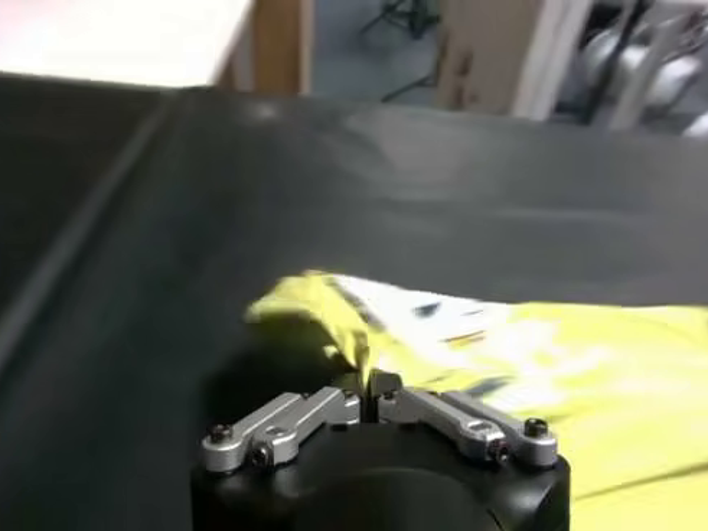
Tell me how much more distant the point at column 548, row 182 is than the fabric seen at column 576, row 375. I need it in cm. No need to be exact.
20 cm more distance.
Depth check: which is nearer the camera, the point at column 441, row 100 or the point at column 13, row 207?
Looks like the point at column 13, row 207.
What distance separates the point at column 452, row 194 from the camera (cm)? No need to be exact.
The camera is 46 cm from the point at column 452, row 194.
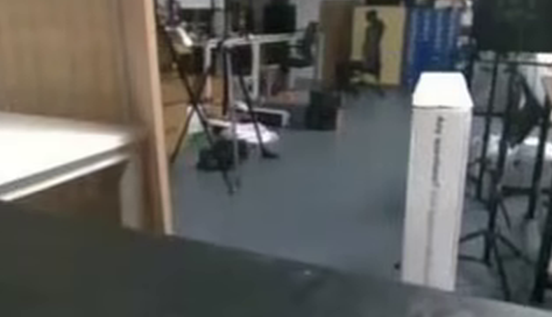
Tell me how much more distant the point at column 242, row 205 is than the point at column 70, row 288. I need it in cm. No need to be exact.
271 cm more distance.
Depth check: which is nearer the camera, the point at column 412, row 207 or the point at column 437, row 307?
Looks like the point at column 437, row 307.
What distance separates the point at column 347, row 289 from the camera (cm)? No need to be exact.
The camera is 59 cm from the point at column 347, row 289.
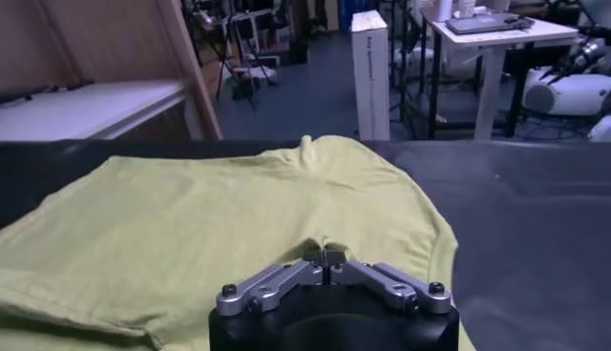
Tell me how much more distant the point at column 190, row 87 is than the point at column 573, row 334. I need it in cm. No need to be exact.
99 cm more distance.
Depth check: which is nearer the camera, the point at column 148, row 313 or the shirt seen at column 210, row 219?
Looks like the point at column 148, row 313.
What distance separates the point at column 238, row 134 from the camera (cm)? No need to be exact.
The camera is 281 cm from the point at column 238, row 134.
